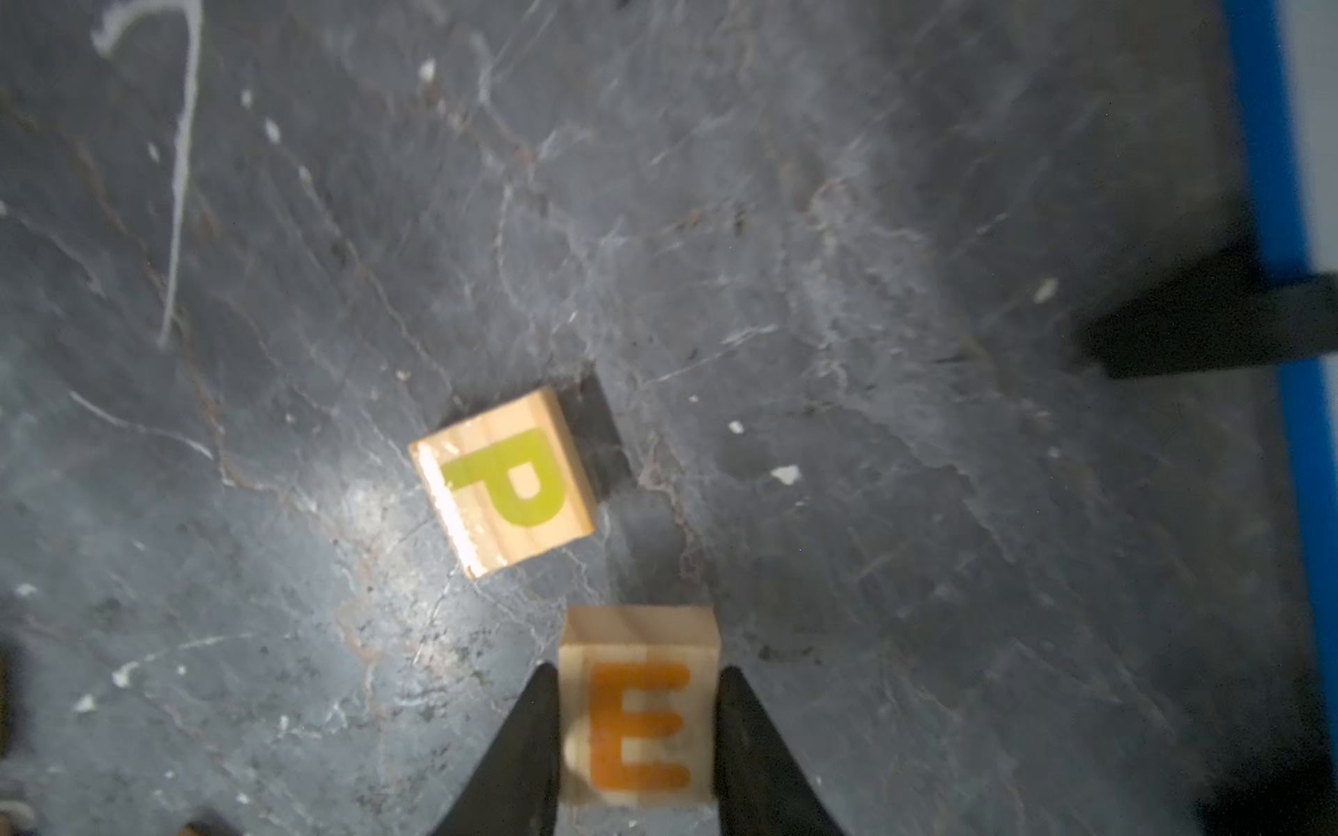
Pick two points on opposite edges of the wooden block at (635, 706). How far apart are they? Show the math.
Real size: about 2.7 cm
Opposite edges: (560, 706), (714, 706)
Size in the image = 714 - 560 = 154 px
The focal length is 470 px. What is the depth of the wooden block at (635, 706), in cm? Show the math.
Distance = focal length * real size / size in the image = 470 * 2.7 / 154 = 8.2 cm
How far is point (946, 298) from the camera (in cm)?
10.5
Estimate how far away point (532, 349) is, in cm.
10.5
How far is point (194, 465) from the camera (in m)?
0.11
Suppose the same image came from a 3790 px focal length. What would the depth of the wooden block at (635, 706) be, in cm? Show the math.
Distance = focal length * real size / size in the image = 3790 * 2.7 / 154 = 66.4 cm
